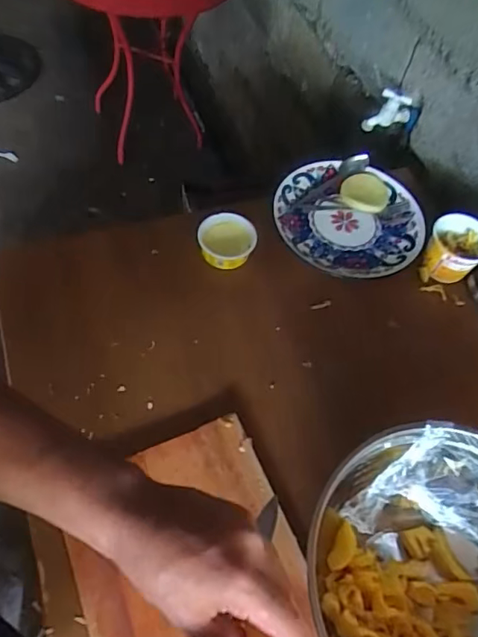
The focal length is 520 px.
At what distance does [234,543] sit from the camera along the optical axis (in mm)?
332

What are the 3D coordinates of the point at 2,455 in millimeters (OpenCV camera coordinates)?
(-168, 97, 367)

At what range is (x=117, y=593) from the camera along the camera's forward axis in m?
0.595

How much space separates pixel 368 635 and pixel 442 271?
560 mm

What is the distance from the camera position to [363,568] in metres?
0.636

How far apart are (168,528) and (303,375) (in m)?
0.475

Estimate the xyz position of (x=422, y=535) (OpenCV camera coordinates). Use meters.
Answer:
(0.228, 0.270, 0.670)

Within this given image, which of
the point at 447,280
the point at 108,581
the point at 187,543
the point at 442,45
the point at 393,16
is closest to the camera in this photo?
the point at 187,543

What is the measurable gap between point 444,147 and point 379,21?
1.081 ft

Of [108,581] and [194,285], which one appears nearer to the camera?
[108,581]

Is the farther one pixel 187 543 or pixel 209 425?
pixel 209 425

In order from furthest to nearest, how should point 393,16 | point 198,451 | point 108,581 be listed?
point 393,16
point 198,451
point 108,581

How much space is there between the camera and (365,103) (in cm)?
135.3

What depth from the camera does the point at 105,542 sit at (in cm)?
35.0

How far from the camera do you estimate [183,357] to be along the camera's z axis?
2.572 feet

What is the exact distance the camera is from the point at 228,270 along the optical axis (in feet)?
2.844

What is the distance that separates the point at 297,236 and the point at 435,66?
475 millimetres

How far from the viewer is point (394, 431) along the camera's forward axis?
0.592 metres

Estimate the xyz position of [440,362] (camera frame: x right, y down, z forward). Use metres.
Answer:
(0.315, 0.068, 0.831)

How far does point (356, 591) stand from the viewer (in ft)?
1.994

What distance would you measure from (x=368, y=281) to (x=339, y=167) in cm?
25.8

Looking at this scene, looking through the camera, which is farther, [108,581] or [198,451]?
[198,451]

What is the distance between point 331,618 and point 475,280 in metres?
0.591
